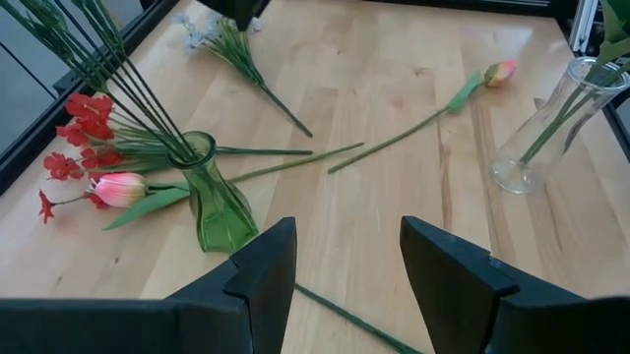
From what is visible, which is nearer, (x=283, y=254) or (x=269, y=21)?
(x=283, y=254)

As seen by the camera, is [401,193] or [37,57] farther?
[37,57]

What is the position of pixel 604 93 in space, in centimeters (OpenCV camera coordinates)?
(23.8, -7.2, 26.1)

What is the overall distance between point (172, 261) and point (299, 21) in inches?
18.76

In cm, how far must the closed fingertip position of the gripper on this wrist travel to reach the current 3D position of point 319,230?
22.6

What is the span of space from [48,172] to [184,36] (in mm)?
310

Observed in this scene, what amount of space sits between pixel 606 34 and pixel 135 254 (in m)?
0.434

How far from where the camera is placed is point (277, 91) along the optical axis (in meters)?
0.467

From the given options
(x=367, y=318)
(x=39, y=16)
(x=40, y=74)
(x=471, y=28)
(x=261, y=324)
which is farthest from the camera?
(x=40, y=74)

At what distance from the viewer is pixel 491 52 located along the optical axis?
53.7cm

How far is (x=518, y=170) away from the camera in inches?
14.10

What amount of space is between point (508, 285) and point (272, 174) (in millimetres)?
329

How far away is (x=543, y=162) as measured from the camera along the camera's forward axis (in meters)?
0.339

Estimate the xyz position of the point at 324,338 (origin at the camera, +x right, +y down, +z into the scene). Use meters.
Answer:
(0.006, 0.136, 0.273)

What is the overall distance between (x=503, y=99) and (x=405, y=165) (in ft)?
0.691

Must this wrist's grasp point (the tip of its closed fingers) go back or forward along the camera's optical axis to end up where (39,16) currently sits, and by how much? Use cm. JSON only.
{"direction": "forward", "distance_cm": 3.7}

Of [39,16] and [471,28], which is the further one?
[471,28]

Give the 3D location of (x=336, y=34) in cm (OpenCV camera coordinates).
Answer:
(3.3, -25.7, 56.0)

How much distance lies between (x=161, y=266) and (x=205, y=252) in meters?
0.043

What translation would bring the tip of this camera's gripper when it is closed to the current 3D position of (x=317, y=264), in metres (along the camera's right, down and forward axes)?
(-0.010, 0.062, 0.202)

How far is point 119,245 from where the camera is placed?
1.056ft

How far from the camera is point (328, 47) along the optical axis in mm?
537

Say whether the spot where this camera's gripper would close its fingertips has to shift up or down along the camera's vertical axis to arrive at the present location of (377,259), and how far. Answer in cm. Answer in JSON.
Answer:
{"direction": "down", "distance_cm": 5.9}

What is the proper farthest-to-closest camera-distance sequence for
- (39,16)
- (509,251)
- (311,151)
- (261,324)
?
1. (311,151)
2. (509,251)
3. (39,16)
4. (261,324)

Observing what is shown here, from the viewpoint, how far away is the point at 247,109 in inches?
17.48

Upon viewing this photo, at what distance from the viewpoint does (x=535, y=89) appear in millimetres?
482

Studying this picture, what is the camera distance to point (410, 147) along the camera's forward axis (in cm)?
40.6
